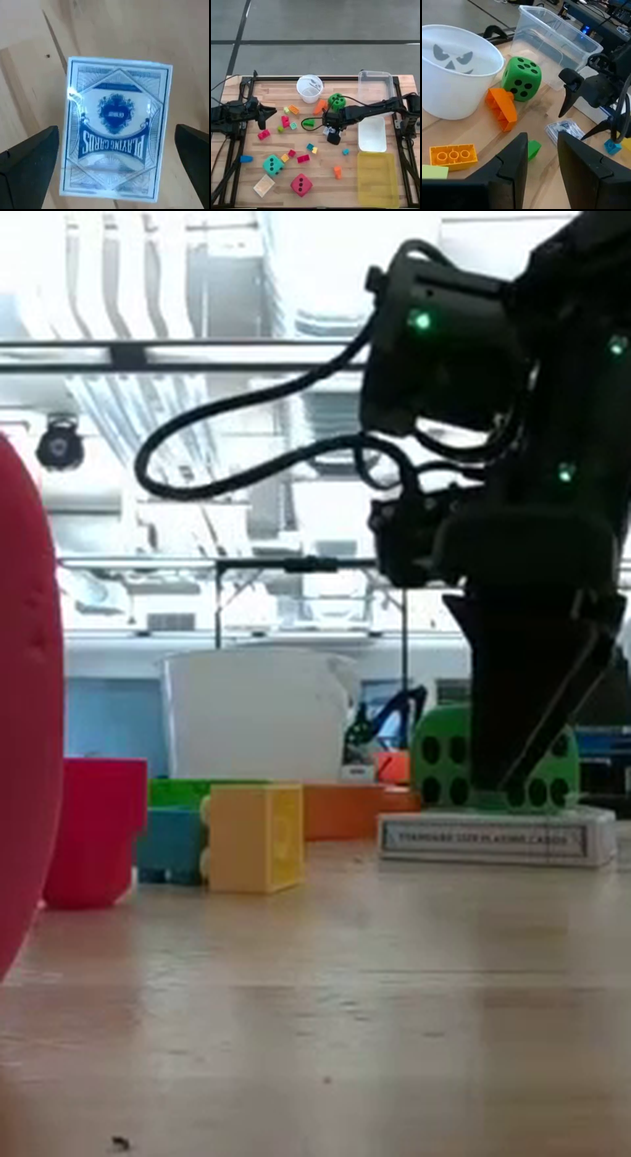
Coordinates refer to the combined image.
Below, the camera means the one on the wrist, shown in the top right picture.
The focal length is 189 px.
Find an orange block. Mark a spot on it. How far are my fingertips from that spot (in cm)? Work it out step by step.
Where the fingertips would meet: at (544, 139), depth ≈ 11.0 cm
Orange block: at (502, 109), depth ≈ 37.4 cm
Forward = object depth − fingertip depth = 37.4 − 11.0 = 26.4 cm
Right of the fingertips ≈ -5.9 cm
Down from the fingertips ≈ -1.3 cm
Distance = √(forward² + right² + down²) = √(26.4² + (-5.9)² + (-1.3)²) = 27.1 cm
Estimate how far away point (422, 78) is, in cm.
28.3
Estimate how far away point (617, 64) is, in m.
0.297
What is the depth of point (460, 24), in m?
2.708
